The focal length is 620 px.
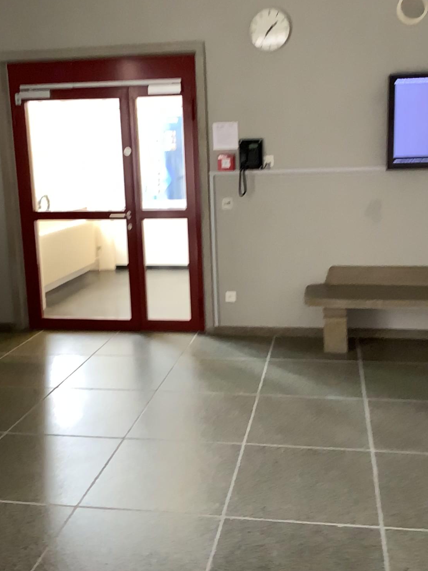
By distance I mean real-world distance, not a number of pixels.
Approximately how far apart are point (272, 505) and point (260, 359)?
2.02 metres

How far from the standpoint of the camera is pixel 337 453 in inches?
131

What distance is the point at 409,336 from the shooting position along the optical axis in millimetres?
4951

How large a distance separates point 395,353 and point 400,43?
243cm

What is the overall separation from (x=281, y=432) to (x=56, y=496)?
1269 mm

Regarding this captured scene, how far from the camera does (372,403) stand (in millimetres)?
3930

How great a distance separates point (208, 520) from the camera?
280 cm

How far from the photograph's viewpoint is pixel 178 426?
372 cm

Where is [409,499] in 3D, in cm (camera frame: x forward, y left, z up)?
(288, -89, -97)

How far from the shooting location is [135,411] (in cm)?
394

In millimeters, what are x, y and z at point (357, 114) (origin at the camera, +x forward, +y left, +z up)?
(4885, -1149, 1374)

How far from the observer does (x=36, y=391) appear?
4305mm

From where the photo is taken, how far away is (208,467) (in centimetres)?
324

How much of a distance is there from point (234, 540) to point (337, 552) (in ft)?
1.37

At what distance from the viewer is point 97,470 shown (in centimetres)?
326

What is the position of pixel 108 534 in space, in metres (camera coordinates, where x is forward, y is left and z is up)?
(2.73, 0.44, -1.06)
